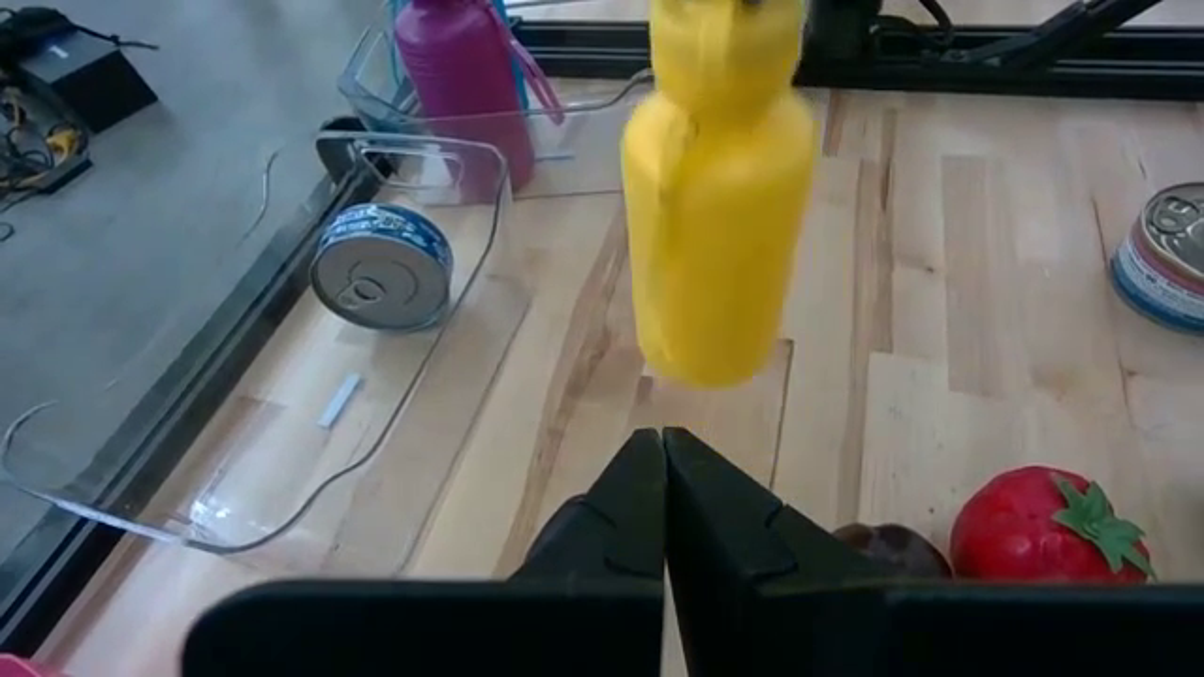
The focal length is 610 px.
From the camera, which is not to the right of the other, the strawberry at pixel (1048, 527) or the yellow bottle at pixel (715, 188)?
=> The yellow bottle.
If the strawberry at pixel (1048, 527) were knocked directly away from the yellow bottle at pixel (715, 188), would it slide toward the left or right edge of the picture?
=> Right.
